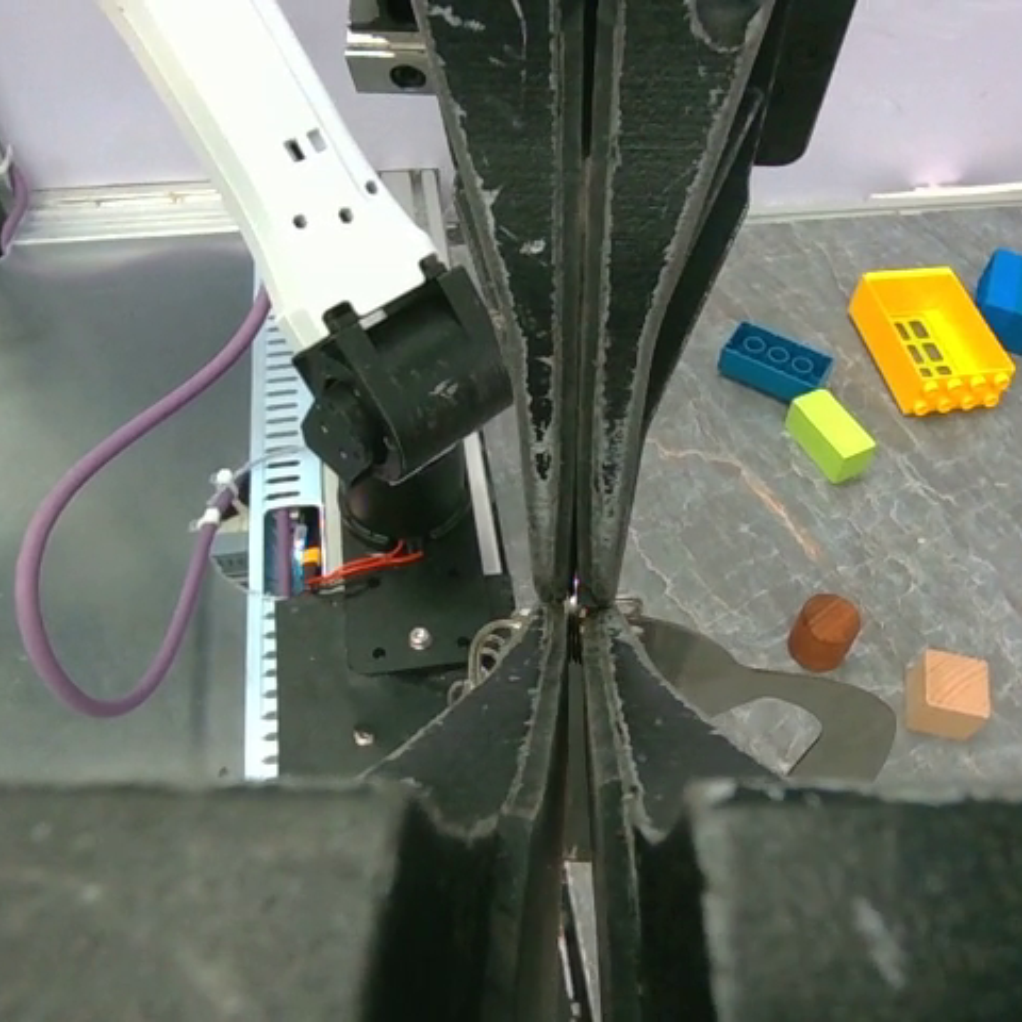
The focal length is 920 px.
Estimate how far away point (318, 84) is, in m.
0.363
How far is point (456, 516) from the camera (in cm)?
47.8
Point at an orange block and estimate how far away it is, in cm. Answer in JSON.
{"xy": [944, 680], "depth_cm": 42.8}
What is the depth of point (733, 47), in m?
0.101
